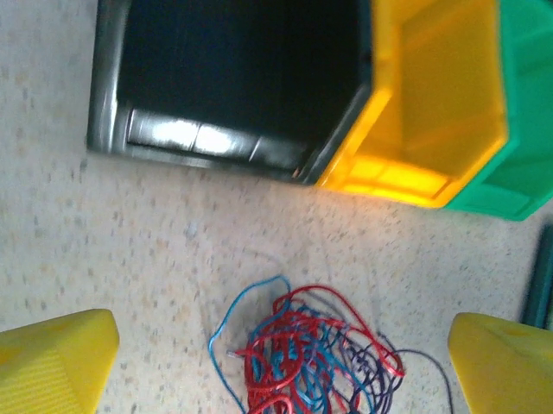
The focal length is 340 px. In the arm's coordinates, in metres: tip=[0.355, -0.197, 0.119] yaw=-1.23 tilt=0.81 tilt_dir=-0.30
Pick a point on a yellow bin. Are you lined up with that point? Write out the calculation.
Yellow bin: pixel (430, 125)
Spot straight below the gripper: (177, 293)
Gap right in the picture ≈ 0.181 m
Gap up in the picture ≈ 0.121 m
Picture right, in the arm's axes = (cos(yaw), sin(yaw)) = (cos(-1.23), sin(-1.23)) = (0.334, -0.942)
Picture up, in the arm's axes = (-sin(yaw), cos(yaw)) = (0.942, 0.334)
Move = gap right × picture right + gap up × picture up = 0.181 × (0.334, -0.942) + 0.121 × (0.942, 0.334) = (0.174, -0.130) m
Goal = tip + move = (0.355, -0.197) + (0.174, -0.130) = (0.529, -0.327) m
Length of the move = √(0.174² + (-0.130)²) = 0.217 m
Lined up (within 0.02 m)? 0.217 ≥ 0.02, so no
